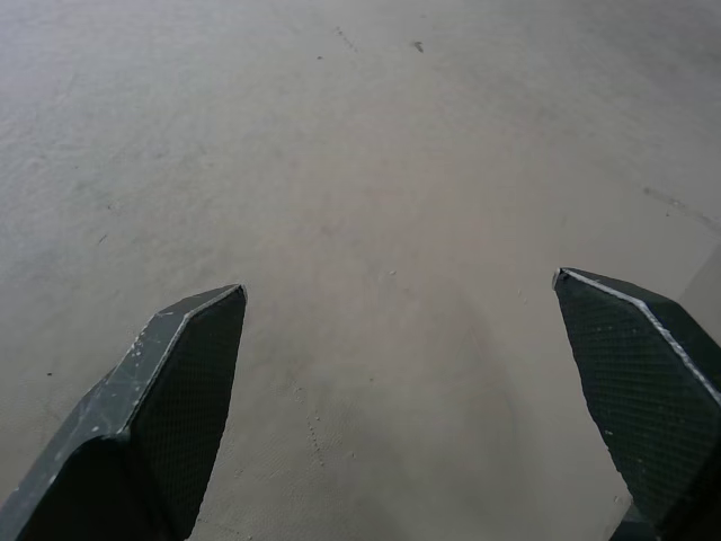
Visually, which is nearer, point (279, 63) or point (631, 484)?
point (631, 484)

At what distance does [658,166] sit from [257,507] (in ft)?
0.701

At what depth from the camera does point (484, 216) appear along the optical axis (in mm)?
163

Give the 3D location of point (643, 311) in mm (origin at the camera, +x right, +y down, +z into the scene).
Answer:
(44, 6, 69)

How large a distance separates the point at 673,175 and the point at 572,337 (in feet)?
0.515

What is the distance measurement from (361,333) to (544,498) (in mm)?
63

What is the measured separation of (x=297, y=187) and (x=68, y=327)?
79 mm

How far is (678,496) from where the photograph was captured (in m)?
0.061

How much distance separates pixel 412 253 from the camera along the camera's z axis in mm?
148

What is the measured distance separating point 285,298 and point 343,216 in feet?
0.120

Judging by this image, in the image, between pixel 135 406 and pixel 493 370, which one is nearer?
pixel 135 406

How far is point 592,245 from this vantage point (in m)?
0.166

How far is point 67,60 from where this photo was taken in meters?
0.164

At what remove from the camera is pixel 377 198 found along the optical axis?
158mm

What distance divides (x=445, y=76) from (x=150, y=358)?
0.188m

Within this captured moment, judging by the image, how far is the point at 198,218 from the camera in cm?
13.8

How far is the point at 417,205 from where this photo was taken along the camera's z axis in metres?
0.160

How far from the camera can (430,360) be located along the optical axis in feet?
0.423

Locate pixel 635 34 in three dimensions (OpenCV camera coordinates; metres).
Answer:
(0.166, -0.143, 0.266)

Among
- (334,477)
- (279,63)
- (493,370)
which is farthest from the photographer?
(279,63)

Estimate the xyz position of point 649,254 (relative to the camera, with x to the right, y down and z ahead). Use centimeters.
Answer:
(11.0, -0.7, 16.9)

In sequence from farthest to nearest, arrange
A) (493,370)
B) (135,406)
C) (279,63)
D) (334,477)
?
(279,63)
(493,370)
(334,477)
(135,406)
